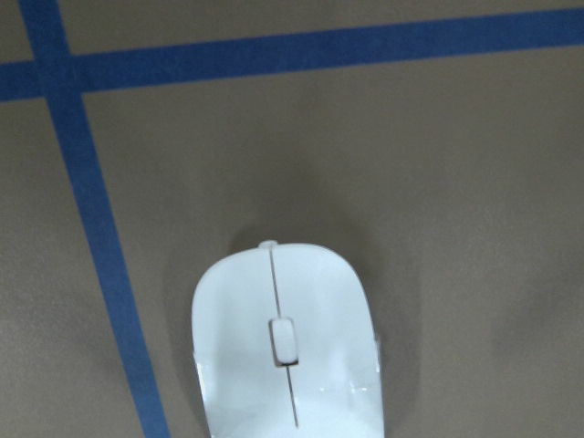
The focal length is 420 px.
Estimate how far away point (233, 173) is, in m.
0.132
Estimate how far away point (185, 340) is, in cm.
15.3
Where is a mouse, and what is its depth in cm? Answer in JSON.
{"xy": [286, 349], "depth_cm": 12.9}
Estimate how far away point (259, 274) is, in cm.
12.5
